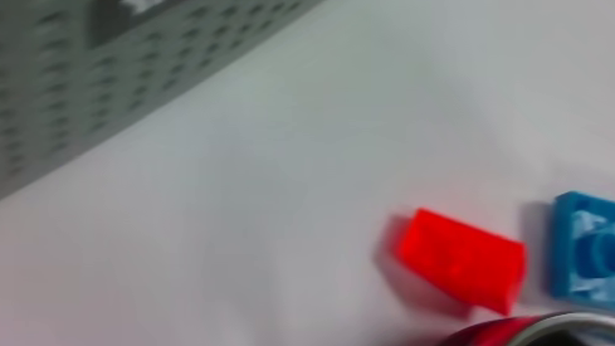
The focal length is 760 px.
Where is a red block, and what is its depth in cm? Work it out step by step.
Pixel: (472, 263)
Opposite edges: (401, 240), (522, 283)
Size in pixels = √((522 − 401)² + (283 − 240)²) = 128 px
Real size ≈ 3.6 cm
Depth = focal length × real size / size in pixels = 760 × 3.6 / 128 = 21.4 cm
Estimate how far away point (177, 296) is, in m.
0.216
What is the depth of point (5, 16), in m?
0.104
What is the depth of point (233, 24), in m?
0.192
